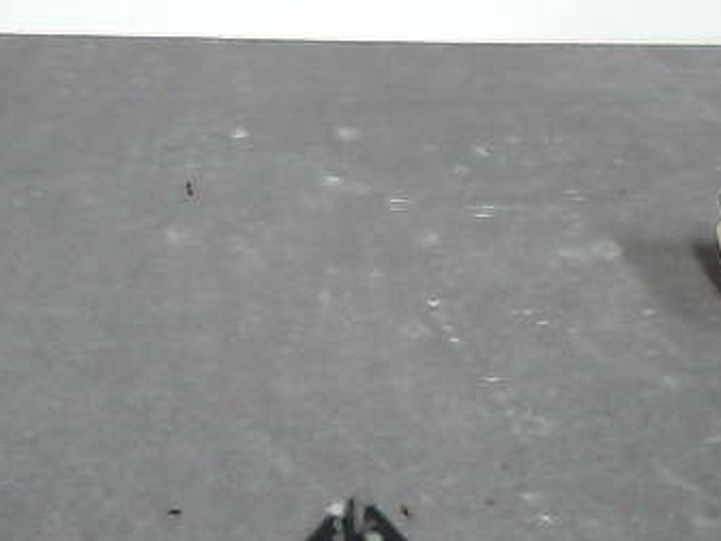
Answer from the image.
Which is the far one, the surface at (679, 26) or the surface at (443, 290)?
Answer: The surface at (679, 26)
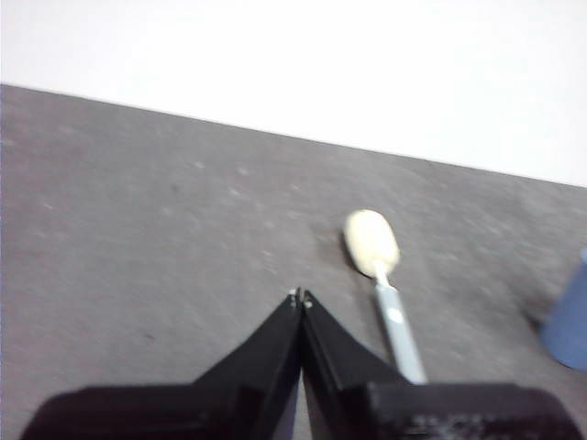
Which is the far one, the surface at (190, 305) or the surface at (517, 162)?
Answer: The surface at (517, 162)
